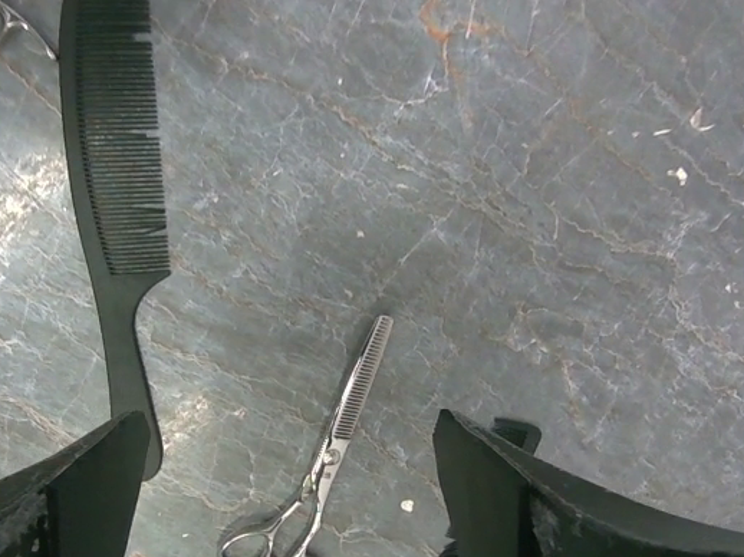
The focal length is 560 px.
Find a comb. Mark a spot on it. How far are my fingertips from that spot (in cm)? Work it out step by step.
Where the fingertips would meet: pixel (290, 424), depth ≈ 14.9 cm
Comb: pixel (107, 49), depth ≈ 21.4 cm
Forward = object depth − fingertip depth = 21.4 − 14.9 = 6.5 cm
Right of the fingertips ≈ -7.1 cm
Down from the fingertips ≈ -13.5 cm
Straight-line distance = √(forward² + right² + down²) = √(6.5² + (-7.1)² + (-13.5)²) = 16.6 cm
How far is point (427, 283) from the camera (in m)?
0.255
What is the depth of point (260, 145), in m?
0.231
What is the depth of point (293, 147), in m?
0.233
